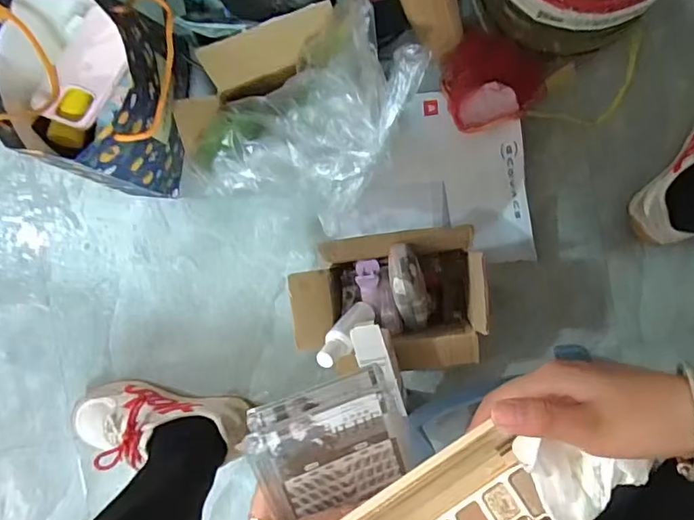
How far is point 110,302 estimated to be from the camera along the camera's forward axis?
2.658 feet

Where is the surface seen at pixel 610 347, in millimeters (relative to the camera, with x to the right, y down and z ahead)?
(371, 124, 705)

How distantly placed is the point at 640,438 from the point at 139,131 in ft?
1.864

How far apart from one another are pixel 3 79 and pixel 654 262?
2.754 feet

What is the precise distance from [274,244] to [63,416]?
1.316ft

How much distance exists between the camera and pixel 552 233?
2.362 ft

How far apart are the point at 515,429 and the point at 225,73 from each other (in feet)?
1.785

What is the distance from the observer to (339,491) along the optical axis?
12.33 inches

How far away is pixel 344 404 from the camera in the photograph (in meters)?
0.298

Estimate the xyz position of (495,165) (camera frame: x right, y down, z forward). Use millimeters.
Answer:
(202, -128, 698)

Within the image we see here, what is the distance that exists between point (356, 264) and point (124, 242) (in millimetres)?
365

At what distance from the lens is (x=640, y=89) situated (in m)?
0.687

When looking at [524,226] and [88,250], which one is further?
[88,250]

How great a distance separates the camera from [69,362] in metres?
0.823

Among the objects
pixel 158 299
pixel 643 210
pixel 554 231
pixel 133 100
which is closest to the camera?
pixel 133 100

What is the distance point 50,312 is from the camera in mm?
834

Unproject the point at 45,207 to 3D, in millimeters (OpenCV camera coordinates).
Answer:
(-446, -78, 838)

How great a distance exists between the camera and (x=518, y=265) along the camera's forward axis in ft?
2.379

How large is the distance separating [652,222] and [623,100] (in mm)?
180

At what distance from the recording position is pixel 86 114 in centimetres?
63.8

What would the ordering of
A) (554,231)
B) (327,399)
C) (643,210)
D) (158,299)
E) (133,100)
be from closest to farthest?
(327,399) → (133,100) → (643,210) → (554,231) → (158,299)

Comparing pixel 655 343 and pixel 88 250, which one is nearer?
pixel 655 343
